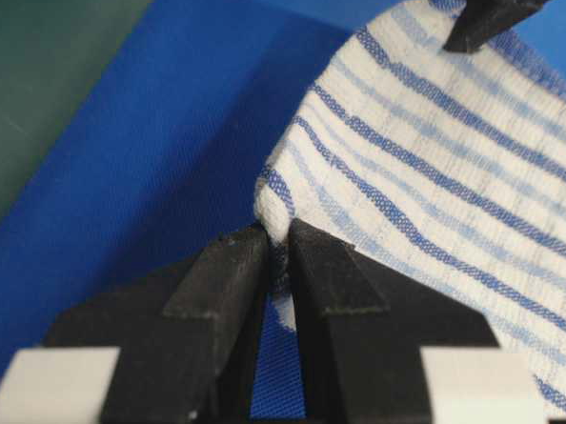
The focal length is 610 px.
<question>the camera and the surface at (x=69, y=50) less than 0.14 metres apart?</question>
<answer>No.</answer>
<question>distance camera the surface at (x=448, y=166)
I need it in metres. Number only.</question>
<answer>0.206</answer>
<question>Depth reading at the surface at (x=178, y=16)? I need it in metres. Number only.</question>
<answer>0.273</answer>
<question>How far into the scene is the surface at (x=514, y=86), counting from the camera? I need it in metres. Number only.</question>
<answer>0.213</answer>
